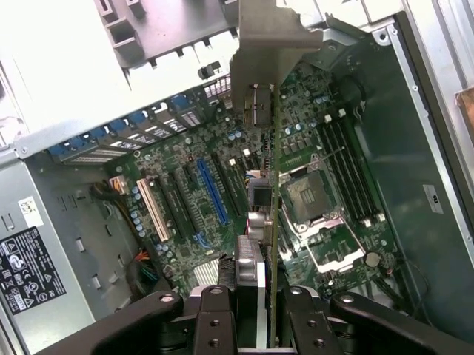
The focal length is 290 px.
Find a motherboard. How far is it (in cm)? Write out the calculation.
Position in the image: (189, 188)
Endpoints: (137, 233), (363, 157)
Size in pixels = √((363 − 137)² + (233 − 157)²) = 238 px
Actual size ≈ 31.8 cm
Distance = focal length × actual size / size in pixels = 290 × 31.8 / 238 = 38.7 cm
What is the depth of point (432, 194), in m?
0.270
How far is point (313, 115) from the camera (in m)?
0.389
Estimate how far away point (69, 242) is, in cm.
26.1
